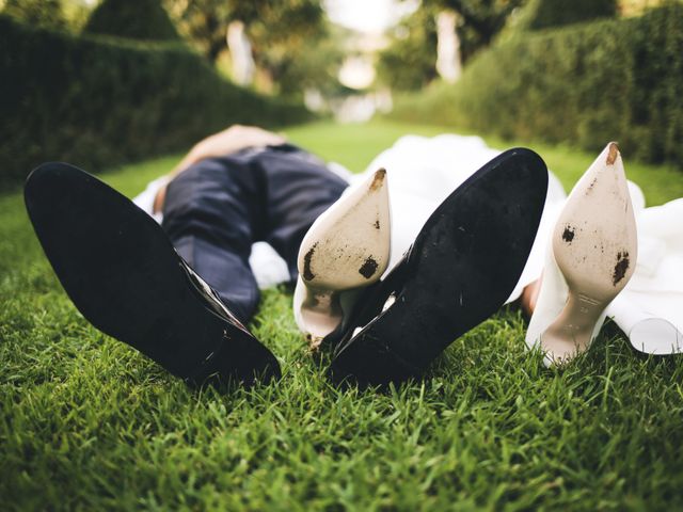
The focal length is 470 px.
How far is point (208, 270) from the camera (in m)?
0.59
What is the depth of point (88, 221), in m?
0.42
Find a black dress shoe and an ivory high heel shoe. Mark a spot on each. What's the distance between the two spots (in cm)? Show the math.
Black dress shoe: pixel (138, 281), depth ≈ 43.9 cm
Ivory high heel shoe: pixel (586, 261), depth ≈ 43.6 cm
Difference in the image plane ≈ 41.4 cm
Depth difference = 43.9 − 43.6 = 0.3 cm
Distance = √(difference in the image plane² + depth difference²) = √(41.4² + 0.3²) = 41.4 cm
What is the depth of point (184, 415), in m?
0.45
